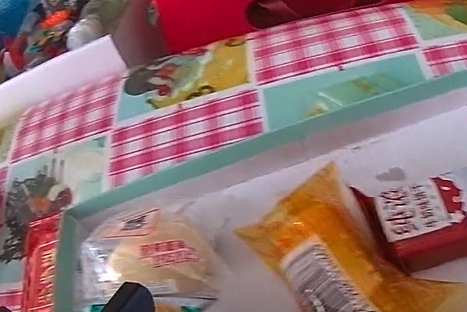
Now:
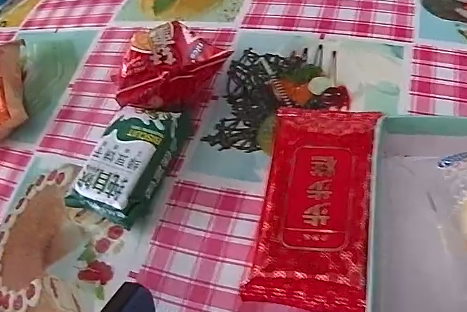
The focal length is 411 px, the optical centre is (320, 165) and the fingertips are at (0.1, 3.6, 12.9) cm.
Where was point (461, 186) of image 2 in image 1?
[84, 252]
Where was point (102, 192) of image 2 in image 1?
out of view
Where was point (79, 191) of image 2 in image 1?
out of view
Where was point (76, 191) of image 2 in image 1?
out of view
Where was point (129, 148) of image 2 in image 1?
out of view
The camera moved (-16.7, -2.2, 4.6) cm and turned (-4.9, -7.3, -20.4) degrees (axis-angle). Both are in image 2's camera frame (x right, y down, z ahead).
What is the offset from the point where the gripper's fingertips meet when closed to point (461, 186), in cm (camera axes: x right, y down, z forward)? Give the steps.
Match in image 1: (84, 252)
Lens distortion: too large to triangulate
Estimated depth ≈ 16.3 cm
Right of the camera ≈ 5.8 cm
Down from the camera ≈ 0.8 cm
Offset = (right, down, depth) - fingertips = (5.8, 0.8, 16.3) - (0.1, 3.6, 12.9) = (5.7, -2.8, 3.4) cm
Would closing now pinch that exact spot? no
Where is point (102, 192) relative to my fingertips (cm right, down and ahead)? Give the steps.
Match in image 1: out of view, so can't triangulate
Estimated depth ≈ 19.4 cm
Right of the camera ≈ -11.5 cm
Down from the camera ≈ 1.4 cm
Offset = (right, down, depth) - fingertips = (-11.5, 1.4, 19.4) - (0.1, 3.6, 12.9) = (-11.6, -2.2, 6.5) cm
Would closing now pinch that exact spot? no
